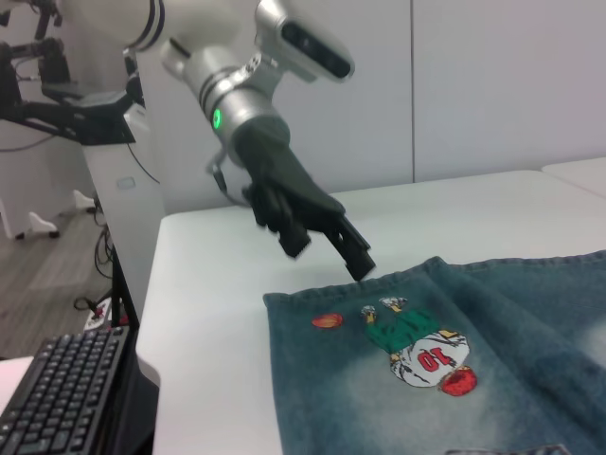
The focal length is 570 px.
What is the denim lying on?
The denim is lying on a white table.
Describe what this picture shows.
A white robot arm with a dark gripper reaches over a piece of blue denim with a colourful decoration, spread on a white table, with a black keyboard off to the left.
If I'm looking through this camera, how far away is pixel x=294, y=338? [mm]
About 486 millimeters.
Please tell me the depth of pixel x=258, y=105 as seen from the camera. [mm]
523 millimeters from the camera.
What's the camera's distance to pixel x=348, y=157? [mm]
Depth: 895 millimeters.
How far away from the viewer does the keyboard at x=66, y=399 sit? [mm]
I'd estimate 740 millimeters.
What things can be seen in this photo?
A robot arm with a gripper, a denim item with a colourful design, a white table, a black keyboard and some cables are in view.
